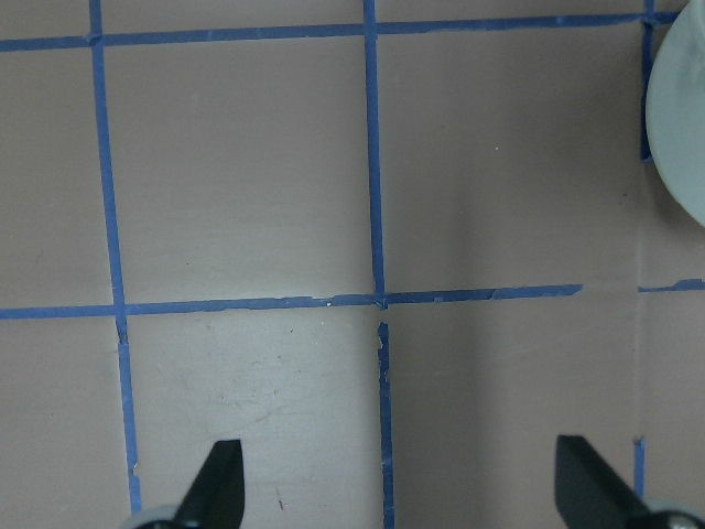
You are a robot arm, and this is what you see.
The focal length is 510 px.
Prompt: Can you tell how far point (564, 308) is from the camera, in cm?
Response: 47.0 cm

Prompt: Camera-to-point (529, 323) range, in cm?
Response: 47.1 cm

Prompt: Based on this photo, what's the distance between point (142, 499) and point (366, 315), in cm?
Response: 27.7 cm

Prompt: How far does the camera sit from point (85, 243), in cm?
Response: 46.2 cm

